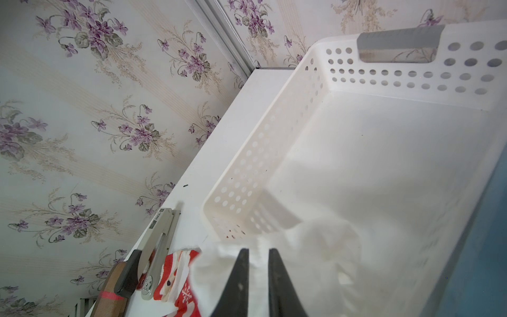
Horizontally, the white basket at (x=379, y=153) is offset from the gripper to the right.
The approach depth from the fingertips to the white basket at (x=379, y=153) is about 0.143 meters.
